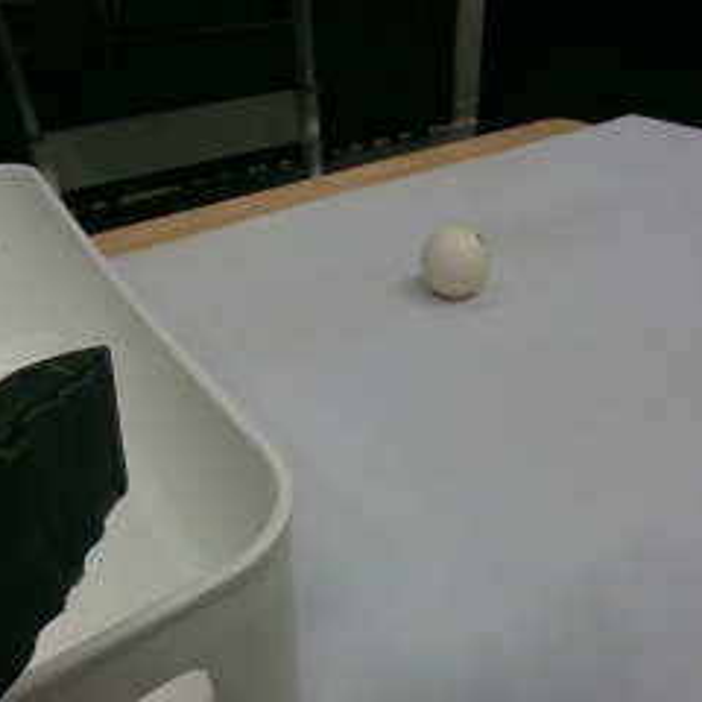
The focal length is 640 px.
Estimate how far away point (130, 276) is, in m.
0.408
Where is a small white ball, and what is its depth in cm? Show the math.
Position in the image: (457, 261)
Edges: (456, 226), (456, 299)
Apparent size = 299 − 226 = 73 px
Physical size ≈ 4.2 cm
Distance = focal length × physical size ÷ apparent size = 640 × 4.2 ÷ 73 = 36.8 cm
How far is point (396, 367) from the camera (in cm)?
32.2
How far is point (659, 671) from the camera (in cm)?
19.1
